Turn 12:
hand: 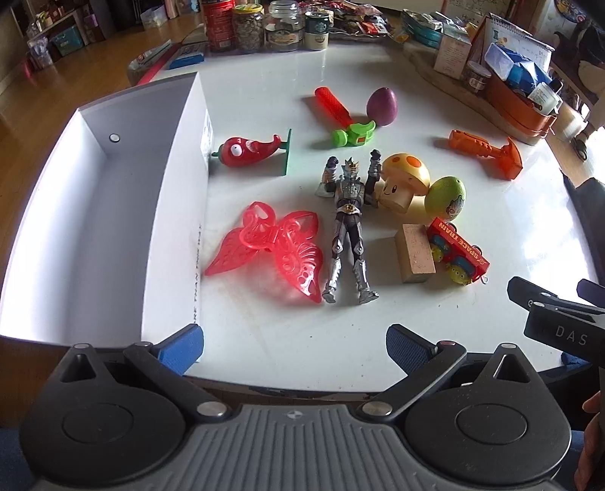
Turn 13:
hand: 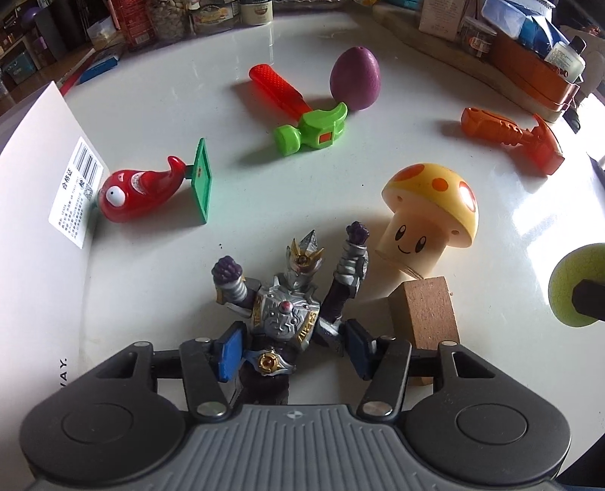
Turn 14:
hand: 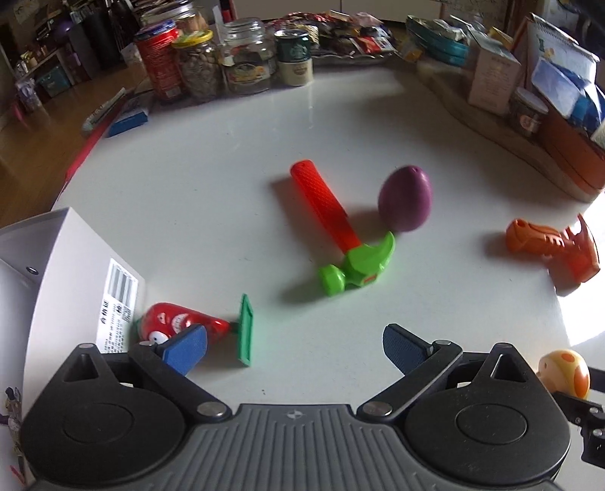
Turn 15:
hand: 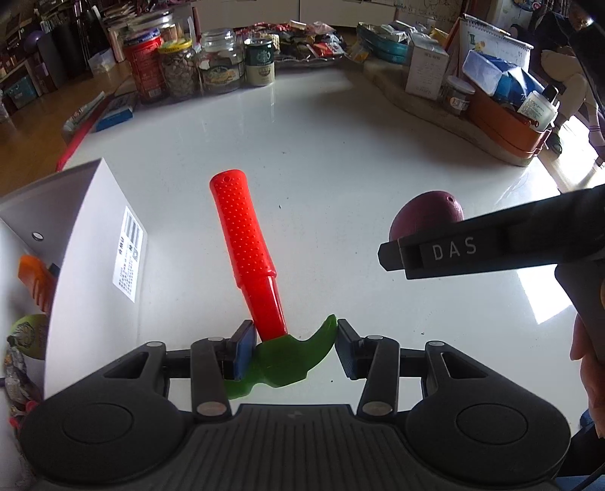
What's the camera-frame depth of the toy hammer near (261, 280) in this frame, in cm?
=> 15.4
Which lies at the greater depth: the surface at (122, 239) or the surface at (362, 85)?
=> surface at (362, 85)
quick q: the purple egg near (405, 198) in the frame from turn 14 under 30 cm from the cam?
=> Yes.
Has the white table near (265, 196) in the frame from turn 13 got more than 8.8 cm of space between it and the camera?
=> Yes.
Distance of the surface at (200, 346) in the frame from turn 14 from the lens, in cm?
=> 12.7
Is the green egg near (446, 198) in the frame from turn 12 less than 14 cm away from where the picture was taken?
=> No.
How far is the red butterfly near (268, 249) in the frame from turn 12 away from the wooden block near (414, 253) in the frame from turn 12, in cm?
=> 15.3
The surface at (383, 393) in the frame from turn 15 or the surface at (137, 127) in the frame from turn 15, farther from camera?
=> surface at (137, 127) in the frame from turn 15
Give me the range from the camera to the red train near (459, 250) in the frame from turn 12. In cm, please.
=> 27.4
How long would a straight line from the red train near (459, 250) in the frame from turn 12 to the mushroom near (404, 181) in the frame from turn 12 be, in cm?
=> 10.0
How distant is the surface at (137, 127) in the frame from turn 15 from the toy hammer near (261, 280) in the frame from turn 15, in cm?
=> 45.2
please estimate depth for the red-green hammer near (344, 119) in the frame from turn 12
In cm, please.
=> 38.2
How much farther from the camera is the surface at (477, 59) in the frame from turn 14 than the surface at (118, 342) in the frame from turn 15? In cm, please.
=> 5.0
